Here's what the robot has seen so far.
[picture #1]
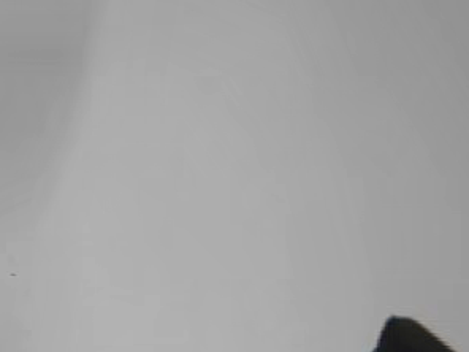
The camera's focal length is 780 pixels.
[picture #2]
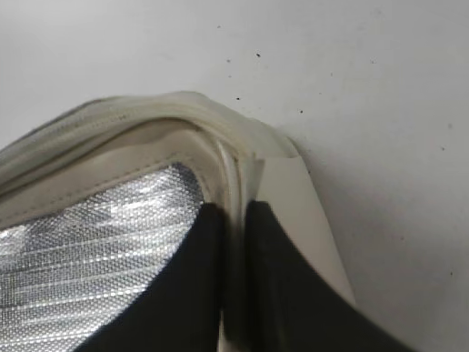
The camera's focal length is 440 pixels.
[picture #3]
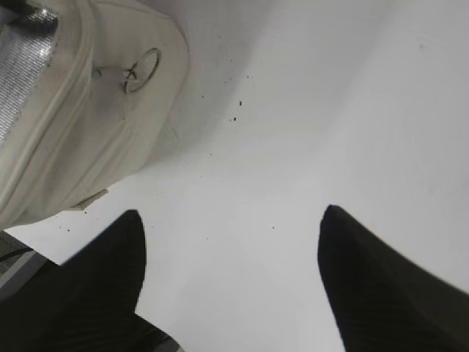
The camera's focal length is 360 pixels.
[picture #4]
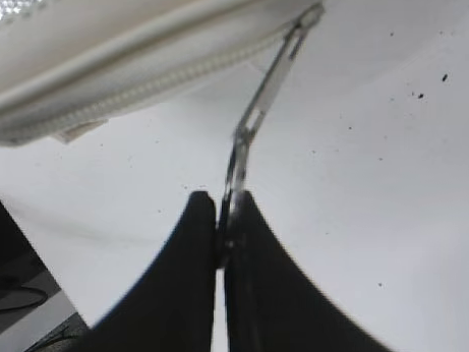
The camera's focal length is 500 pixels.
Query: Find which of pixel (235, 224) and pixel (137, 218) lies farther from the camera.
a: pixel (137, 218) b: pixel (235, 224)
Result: a
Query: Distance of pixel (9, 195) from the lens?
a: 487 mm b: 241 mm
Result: b
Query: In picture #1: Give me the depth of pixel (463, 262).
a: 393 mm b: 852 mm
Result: a
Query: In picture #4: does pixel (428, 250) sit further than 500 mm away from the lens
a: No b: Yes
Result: a
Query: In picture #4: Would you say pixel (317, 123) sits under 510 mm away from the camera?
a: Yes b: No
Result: a
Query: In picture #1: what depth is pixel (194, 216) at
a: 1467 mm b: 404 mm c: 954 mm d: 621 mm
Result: b
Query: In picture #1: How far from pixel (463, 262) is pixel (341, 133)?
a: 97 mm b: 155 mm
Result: a
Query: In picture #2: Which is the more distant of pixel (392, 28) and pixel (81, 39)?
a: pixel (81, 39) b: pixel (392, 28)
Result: a
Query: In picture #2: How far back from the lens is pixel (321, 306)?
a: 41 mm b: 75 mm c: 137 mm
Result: b
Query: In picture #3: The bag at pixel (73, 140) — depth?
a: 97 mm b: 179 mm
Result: b
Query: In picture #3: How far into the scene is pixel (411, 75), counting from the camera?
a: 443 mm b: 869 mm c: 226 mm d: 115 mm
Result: c
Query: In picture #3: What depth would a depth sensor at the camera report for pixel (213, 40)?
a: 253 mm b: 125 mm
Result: a
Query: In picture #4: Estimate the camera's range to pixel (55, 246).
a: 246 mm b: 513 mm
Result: a
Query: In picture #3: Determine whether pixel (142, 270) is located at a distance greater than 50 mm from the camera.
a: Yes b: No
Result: a
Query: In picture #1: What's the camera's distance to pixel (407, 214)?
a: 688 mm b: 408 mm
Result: b
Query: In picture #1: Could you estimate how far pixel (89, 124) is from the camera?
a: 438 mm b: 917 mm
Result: a
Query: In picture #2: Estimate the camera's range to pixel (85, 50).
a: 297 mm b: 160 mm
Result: a
